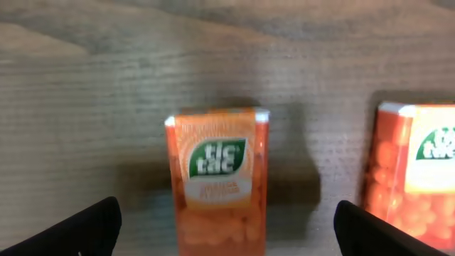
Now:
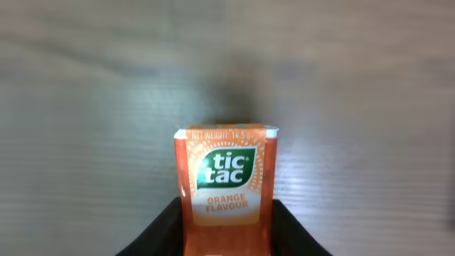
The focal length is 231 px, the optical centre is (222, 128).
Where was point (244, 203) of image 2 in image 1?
moved
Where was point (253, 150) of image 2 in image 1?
moved
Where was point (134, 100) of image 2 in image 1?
[292, 78]
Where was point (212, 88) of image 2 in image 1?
[393, 54]
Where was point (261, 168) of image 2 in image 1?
moved
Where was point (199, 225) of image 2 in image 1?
moved
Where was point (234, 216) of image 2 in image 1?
moved
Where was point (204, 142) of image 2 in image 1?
moved
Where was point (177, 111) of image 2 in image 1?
[347, 88]
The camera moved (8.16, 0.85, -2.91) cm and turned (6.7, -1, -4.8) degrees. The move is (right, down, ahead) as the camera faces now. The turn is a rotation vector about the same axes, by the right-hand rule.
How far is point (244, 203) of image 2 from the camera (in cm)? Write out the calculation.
Match in image 1: it moved, so can't triangulate
Depth ≈ 7.8 cm
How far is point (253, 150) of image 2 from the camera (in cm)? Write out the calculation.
Match in image 1: it moved, so can't triangulate
Depth ≈ 7.6 cm
